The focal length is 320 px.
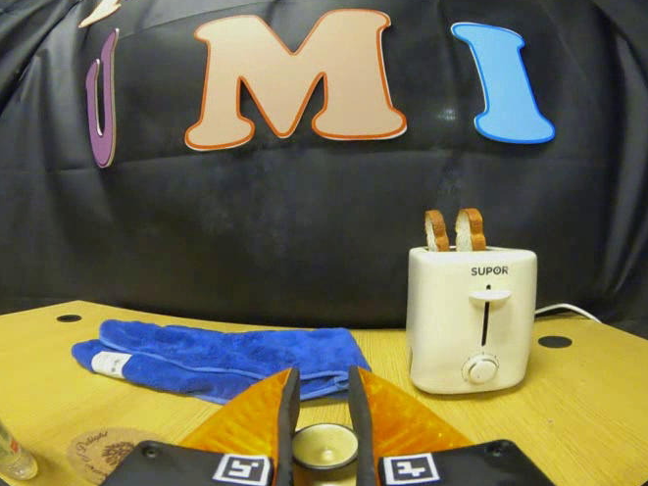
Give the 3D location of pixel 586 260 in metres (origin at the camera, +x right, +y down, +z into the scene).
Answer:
(0.499, 0.040, 0.440)

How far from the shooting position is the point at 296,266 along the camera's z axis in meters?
0.541

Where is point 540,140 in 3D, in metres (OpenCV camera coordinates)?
(0.391, -0.208, 0.438)

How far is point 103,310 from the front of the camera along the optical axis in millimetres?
588

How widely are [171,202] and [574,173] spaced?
76.6cm

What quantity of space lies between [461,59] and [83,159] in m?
0.855

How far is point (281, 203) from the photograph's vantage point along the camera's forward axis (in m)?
0.519

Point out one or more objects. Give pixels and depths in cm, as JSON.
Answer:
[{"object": "teacup lid", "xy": [324, 455], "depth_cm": 8.6}, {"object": "blue towel", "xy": [219, 358], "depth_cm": 34.7}, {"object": "white toaster", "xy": [473, 319], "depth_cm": 26.5}]

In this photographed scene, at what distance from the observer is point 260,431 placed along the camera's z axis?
7.9 centimetres

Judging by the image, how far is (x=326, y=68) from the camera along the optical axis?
0.471 meters

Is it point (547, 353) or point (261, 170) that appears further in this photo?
point (261, 170)

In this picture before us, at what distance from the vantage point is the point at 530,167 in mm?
448

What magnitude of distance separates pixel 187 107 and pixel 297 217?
326 mm

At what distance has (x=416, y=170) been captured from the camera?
0.486m

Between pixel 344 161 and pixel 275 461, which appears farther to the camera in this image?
pixel 344 161

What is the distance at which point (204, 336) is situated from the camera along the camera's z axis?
1.325ft

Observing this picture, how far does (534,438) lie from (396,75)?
0.605m
